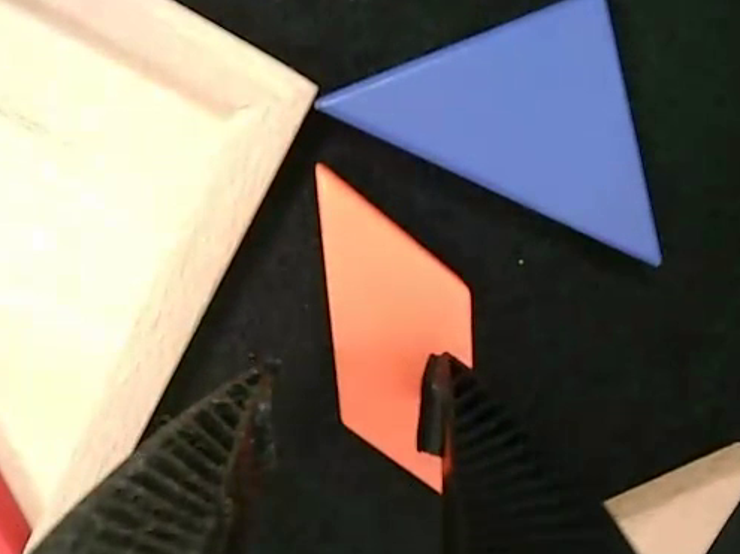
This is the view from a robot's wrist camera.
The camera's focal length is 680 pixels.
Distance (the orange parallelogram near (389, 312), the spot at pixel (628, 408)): 0.056m
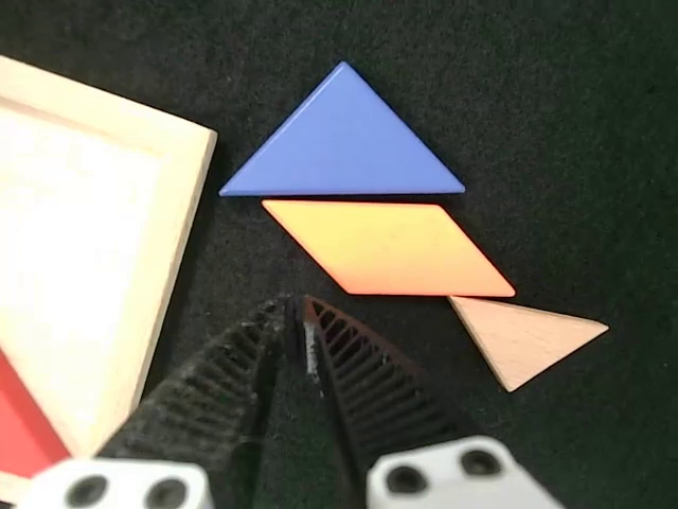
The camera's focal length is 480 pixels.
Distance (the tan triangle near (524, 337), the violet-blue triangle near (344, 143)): 0.077m
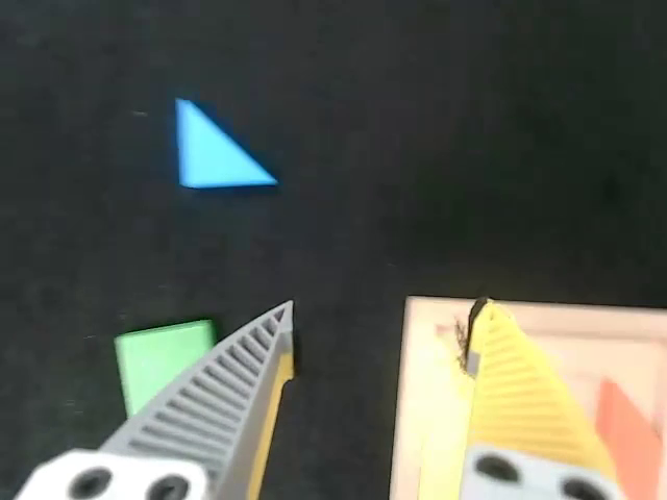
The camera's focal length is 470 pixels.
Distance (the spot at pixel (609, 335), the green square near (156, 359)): 0.177m
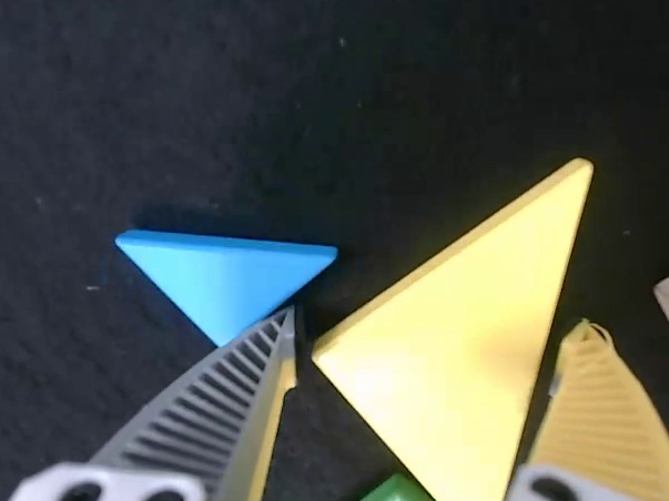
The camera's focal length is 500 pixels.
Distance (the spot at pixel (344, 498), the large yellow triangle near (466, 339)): 0.054m
